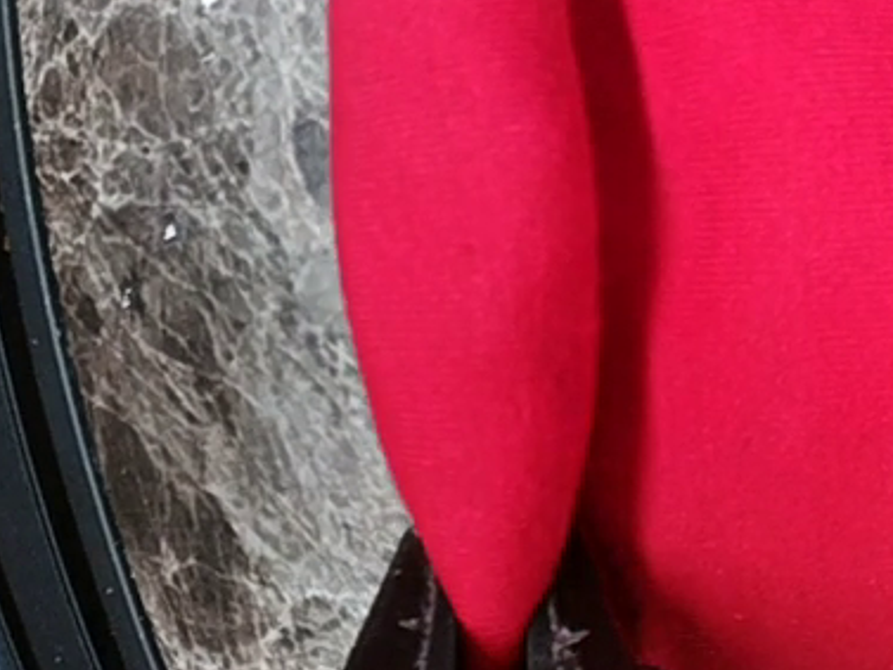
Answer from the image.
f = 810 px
Q1. How far am I from the black edge rail at (22, 493), measured at the fingertips? Reply in plain English.
A1. Approximately 0.098 m.

Q2. Is the robot's tool lined up with the red fabric at (844, 282), allowing 0.033 m of error? (yes/no)
A2. no

